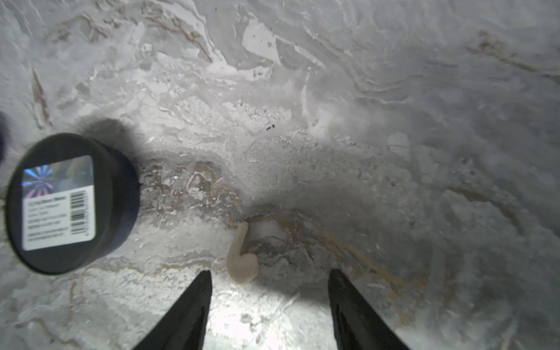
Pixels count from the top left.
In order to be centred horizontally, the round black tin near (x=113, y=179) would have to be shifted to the right.
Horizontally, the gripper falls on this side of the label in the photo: right
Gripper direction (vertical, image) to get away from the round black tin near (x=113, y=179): down.
